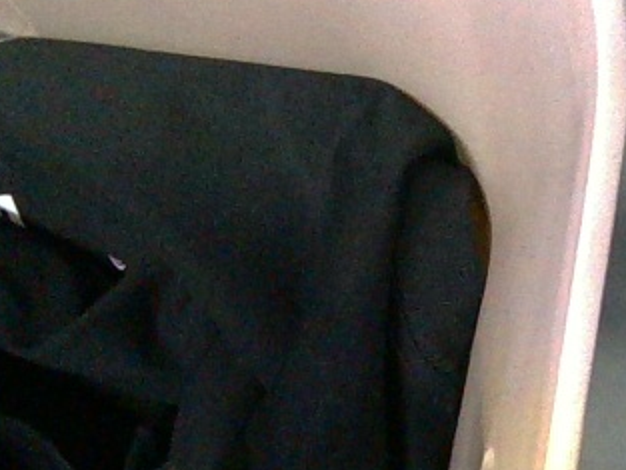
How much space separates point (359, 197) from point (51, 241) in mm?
125

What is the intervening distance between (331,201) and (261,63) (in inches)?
1.85

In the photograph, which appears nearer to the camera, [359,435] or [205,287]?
[359,435]

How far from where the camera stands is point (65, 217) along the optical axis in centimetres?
27.7

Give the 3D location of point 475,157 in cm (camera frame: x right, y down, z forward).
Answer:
(4.1, -2.0, 20.0)

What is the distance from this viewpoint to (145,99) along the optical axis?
247 mm

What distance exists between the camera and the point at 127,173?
0.251m

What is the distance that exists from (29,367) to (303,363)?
121 mm

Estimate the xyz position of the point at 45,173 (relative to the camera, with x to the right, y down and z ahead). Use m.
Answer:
(-0.084, -0.019, 0.269)

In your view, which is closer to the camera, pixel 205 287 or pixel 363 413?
pixel 363 413

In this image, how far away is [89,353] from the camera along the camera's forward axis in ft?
0.868

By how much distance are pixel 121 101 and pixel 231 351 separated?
3.19 inches

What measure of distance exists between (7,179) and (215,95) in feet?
0.295

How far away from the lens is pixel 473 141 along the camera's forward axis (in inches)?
7.69

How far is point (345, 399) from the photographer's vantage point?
0.192m

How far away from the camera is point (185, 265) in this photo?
0.247 metres

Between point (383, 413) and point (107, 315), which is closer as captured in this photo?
point (383, 413)

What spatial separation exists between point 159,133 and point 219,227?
0.108 feet

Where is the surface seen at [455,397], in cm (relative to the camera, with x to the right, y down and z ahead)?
(3.6, 4.1, 19.5)

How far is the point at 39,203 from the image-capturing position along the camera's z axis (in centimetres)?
28.1

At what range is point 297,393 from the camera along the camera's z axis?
200 mm
